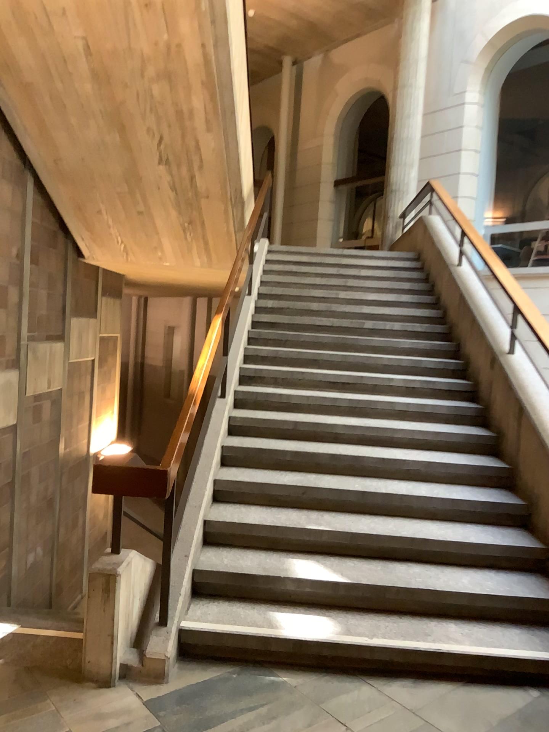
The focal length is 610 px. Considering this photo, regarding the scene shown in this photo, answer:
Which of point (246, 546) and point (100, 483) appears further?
point (246, 546)

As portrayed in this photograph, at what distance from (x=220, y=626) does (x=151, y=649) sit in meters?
0.33

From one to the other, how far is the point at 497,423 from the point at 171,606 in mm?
2608

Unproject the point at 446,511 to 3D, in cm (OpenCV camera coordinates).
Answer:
(106, 94, 375)

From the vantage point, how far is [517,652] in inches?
110

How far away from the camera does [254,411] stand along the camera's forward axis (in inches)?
179

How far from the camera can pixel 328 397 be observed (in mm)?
4754

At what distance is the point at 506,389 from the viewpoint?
425 centimetres

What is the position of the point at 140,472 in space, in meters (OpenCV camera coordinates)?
(-0.56, 0.47, 2.55)

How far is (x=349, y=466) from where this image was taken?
4043mm

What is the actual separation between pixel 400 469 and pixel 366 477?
0.25m

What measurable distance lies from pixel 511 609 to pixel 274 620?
1235 millimetres

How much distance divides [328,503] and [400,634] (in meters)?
0.99

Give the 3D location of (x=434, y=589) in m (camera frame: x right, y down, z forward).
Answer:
(0.84, 1.21, 3.19)

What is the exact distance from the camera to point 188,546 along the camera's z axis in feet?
10.6

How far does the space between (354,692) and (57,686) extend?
1.28 meters

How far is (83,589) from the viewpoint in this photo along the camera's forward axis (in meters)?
2.64

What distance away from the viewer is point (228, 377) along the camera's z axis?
4211 mm

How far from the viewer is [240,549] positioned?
3.43 m
